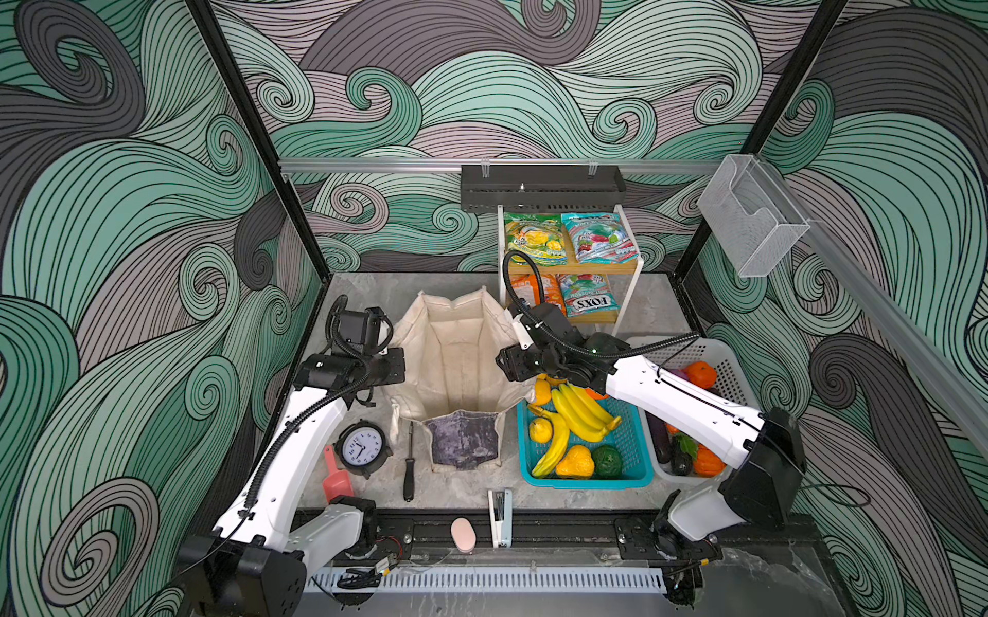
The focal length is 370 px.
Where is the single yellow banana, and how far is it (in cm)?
(560, 435), 83.2 cm
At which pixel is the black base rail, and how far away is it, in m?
(413, 536), 0.760 m
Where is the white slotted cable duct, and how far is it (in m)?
(646, 580), 0.713 m
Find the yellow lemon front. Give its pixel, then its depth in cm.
(541, 430), 84.7 cm
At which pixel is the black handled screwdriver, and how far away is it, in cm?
(409, 463), 84.2 cm
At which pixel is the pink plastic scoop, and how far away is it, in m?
(337, 484), 0.815 m
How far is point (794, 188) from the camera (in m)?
0.820
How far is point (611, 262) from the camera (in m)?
0.778
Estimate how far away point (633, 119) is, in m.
0.896
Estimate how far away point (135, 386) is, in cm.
60.4
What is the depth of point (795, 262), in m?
0.822
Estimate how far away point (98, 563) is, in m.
0.545
